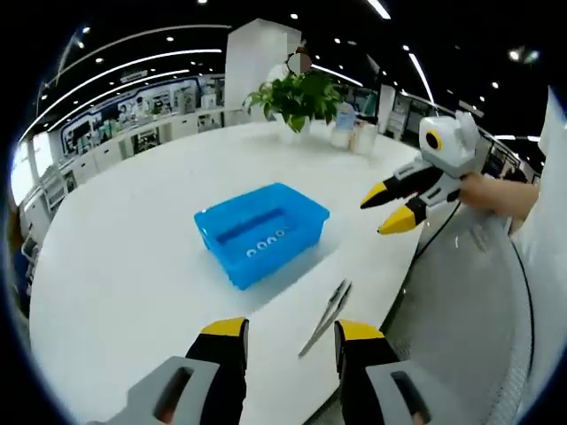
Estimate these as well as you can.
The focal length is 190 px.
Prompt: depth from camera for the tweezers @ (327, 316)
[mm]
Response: Roughly 207 mm

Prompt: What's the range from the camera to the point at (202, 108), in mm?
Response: Roughly 2599 mm

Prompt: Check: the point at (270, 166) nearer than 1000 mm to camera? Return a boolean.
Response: True

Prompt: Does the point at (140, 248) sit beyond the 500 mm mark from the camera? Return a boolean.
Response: False

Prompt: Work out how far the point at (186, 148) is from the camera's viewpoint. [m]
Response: Roughly 0.666 m

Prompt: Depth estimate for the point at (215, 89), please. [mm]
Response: Roughly 3928 mm

